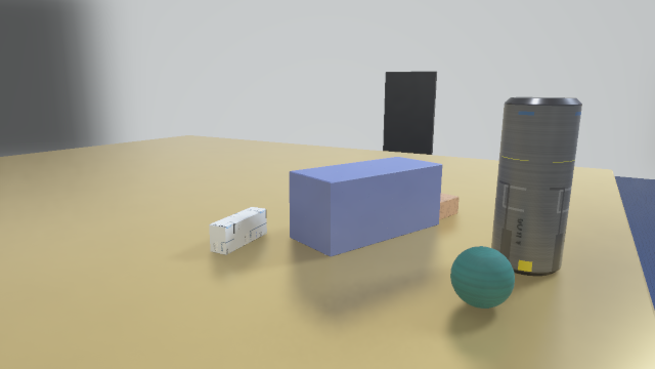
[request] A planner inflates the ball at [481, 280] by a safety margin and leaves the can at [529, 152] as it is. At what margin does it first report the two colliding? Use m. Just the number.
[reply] 0.045
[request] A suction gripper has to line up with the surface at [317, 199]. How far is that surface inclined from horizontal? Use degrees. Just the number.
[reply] 90
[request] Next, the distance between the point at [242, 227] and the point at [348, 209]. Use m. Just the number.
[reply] 0.097
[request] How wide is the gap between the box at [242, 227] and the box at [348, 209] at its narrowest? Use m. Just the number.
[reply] 0.026
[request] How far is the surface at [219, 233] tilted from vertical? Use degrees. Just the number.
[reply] 0
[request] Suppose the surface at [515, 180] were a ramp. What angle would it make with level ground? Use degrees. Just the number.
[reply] 90
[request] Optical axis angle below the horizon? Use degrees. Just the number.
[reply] 12
